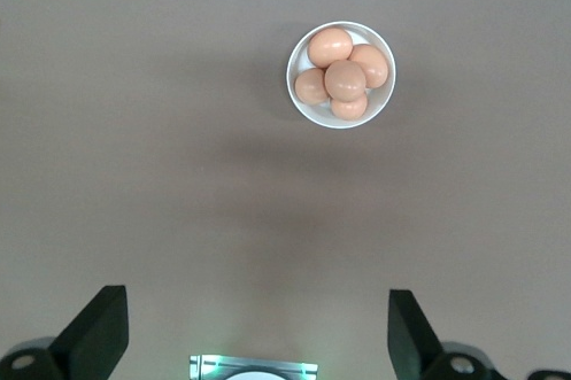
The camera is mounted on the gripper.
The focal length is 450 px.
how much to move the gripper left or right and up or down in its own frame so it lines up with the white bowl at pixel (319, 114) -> 4.7 centimeters to the right, 4.4 centimeters up.
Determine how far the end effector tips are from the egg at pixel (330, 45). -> Approx. 35.4 centimeters.
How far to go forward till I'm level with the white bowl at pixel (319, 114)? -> Approx. 35.1 centimeters.
